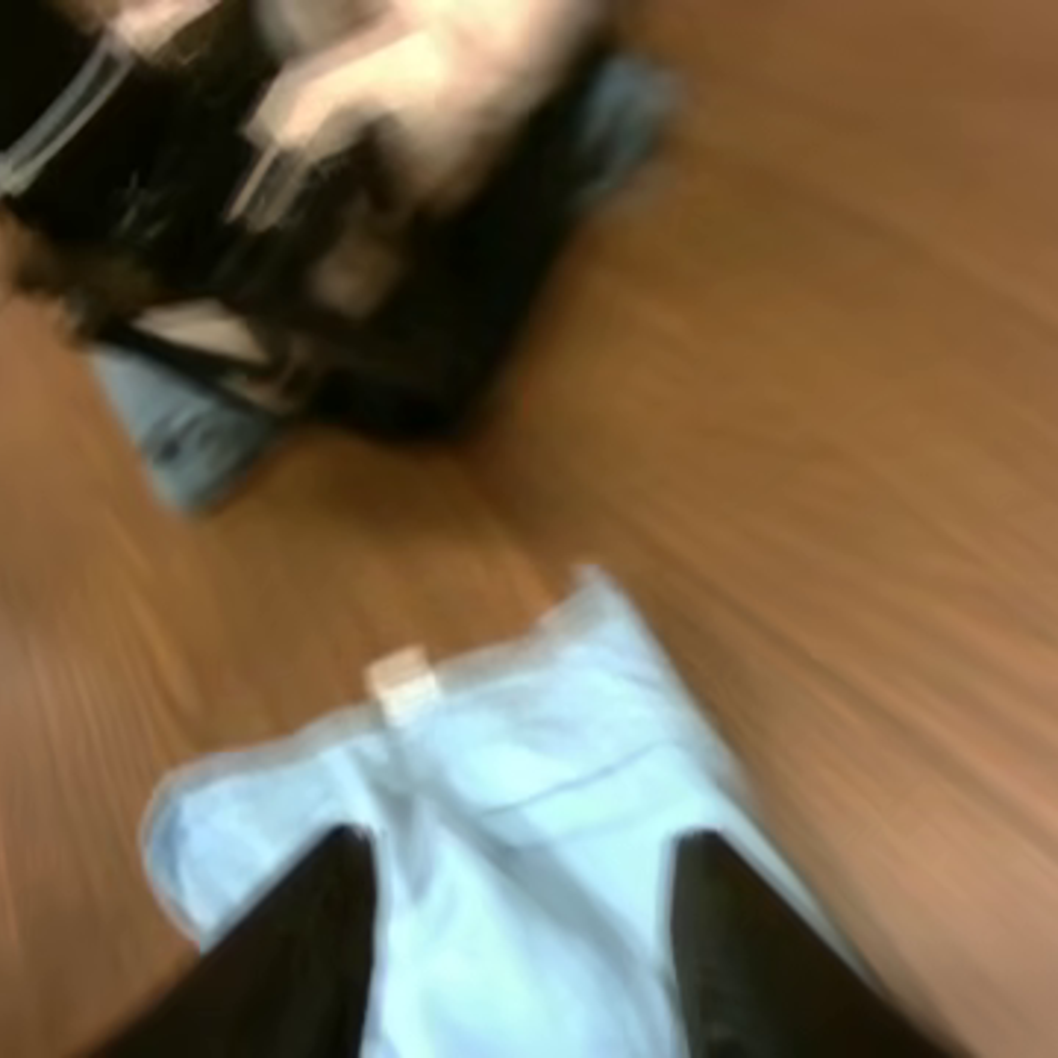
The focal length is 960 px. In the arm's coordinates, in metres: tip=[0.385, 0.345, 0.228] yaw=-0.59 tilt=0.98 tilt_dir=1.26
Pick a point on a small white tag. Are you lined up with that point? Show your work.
Small white tag: pixel (401, 677)
Going straight down, the gripper lands at: (824, 981)
Error right in the picture ≈ -0.157 m
Error up in the picture ≈ 0.119 m
Picture right, in the arm's axes = (cos(yaw), sin(yaw)) = (cos(-0.59), sin(-0.59)) = (0.831, -0.556)
Picture up, in the arm's axes = (-sin(yaw), cos(yaw)) = (0.556, 0.831)
Move = error right * picture right + error up * picture up = -0.157 * (0.831, -0.556) + 0.119 * (0.556, 0.831) = (-0.064, 0.186) m
Target = tip + move = (0.385, 0.345) + (-0.064, 0.186) = (0.321, 0.531) m
Length of the move = sqrt((-0.064)^2 + 0.186^2) = 0.197 m
Lined up (within 0.02 m)? 0.197 >= 0.02, so no
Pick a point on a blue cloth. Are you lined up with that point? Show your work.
Blue cloth: pixel (524, 789)
Going straight down, the gripper lands at: (824, 981)
Error right in the picture ≈ -0.087 m
Error up in the picture ≈ 0.060 m
Picture right, in the arm's axes = (cos(yaw), sin(yaw)) = (cos(-0.59), sin(-0.59)) = (0.831, -0.556)
Picture up, in the arm's axes = (-sin(yaw), cos(yaw)) = (0.556, 0.831)
Move = error right * picture right + error up * picture up = -0.087 * (0.831, -0.556) + 0.060 * (0.556, 0.831) = (-0.039, 0.098) m
Target = tip + move = (0.385, 0.345) + (-0.039, 0.098) = (0.346, 0.443) m
Length of the move = sqrt((-0.039)^2 + 0.098^2) = 0.105 m
Lined up (within 0.02 m)? 0.105 >= 0.02, so no
